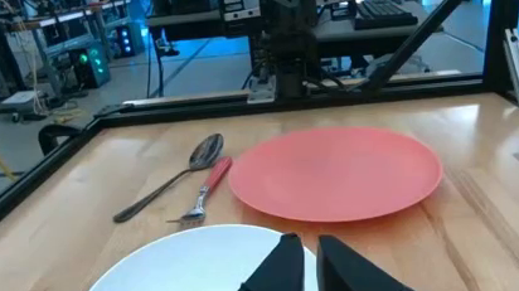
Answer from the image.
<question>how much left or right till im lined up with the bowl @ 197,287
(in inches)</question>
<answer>Close to 2.9 inches left.</answer>
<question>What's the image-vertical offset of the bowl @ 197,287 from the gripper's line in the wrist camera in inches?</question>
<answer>Go 5.3 inches down.</answer>
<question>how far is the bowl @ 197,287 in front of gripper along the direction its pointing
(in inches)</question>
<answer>Close to 7.2 inches.</answer>
